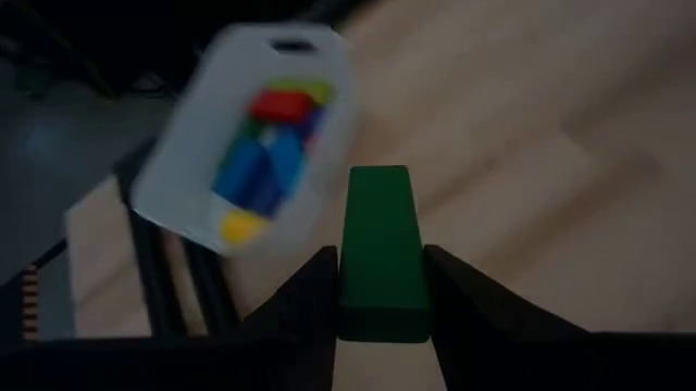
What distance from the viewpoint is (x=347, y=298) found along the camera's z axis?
85mm

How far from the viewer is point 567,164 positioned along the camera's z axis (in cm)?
25.1

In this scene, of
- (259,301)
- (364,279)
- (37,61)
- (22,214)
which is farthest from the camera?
(37,61)

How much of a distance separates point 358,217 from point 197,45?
1.659 m

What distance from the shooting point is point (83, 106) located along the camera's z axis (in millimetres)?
2111

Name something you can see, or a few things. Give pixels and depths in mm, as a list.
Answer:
- green bar (380, 244): 101 mm

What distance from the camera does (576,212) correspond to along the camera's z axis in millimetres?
239

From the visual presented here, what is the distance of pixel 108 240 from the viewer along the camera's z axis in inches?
15.31

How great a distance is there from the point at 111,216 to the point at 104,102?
2092 mm

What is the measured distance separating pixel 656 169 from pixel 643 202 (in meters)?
0.025

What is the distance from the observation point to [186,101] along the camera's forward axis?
313 millimetres

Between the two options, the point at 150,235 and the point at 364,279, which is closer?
the point at 364,279

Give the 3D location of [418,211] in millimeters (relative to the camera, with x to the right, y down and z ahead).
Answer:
(54, 10, 279)

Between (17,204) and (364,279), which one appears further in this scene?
(17,204)

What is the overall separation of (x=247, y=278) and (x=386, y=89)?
0.704ft

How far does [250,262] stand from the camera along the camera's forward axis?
1.040 feet

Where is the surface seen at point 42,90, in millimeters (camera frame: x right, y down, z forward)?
(-2088, -734, 2367)

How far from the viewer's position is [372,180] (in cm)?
13.3
